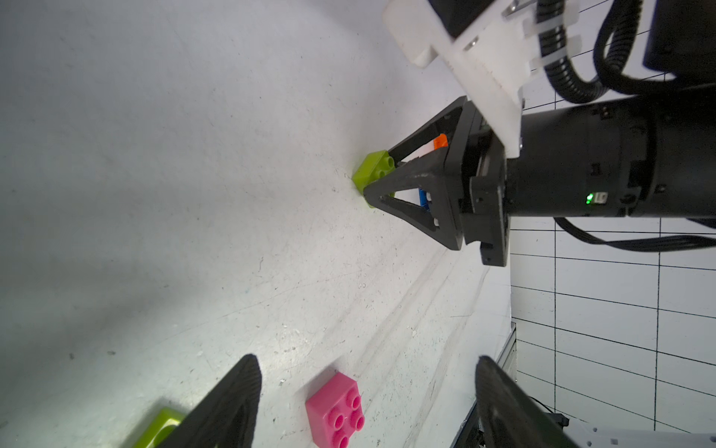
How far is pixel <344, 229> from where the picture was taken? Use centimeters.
19.4 centimeters
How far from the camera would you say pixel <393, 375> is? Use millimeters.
248 millimeters
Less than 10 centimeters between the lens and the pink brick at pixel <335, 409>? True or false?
false
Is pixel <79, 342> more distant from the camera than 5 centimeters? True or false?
true
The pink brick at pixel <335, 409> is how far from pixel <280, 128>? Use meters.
0.170 meters
